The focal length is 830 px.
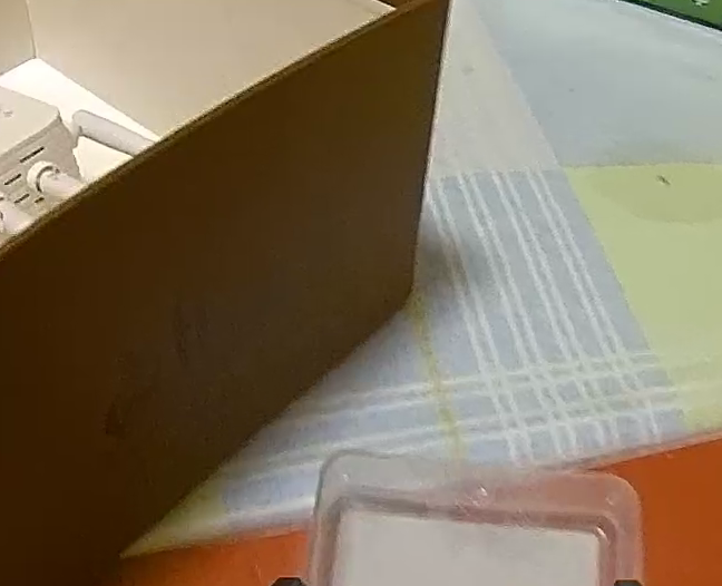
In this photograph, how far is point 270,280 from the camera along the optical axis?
205mm

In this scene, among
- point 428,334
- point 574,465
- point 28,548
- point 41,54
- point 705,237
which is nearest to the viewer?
point 28,548

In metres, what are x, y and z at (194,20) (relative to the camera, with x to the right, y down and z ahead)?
(-0.059, -0.096, 0.277)

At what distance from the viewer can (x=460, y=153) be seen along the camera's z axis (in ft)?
1.118

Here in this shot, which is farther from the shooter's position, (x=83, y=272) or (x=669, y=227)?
(x=669, y=227)

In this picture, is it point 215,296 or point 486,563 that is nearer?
point 215,296

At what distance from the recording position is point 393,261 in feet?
0.839

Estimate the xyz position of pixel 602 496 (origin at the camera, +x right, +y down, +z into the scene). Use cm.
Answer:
(7.1, 6.0, 23.3)

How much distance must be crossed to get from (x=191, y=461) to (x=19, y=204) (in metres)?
0.113

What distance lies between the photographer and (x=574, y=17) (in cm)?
42.6

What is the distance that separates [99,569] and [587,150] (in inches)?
10.07

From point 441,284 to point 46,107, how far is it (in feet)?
0.507

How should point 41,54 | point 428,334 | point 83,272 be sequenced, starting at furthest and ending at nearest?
point 41,54
point 428,334
point 83,272

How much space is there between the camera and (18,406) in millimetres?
152

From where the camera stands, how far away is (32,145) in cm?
26.2

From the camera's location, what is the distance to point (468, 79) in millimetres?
378

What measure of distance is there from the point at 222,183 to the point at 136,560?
11.4cm

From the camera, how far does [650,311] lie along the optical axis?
285 mm

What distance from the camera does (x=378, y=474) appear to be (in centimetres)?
23.8

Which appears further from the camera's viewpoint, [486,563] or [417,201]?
[417,201]

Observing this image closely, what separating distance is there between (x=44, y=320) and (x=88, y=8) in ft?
0.739

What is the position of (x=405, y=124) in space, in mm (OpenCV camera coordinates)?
(11, -45, 217)
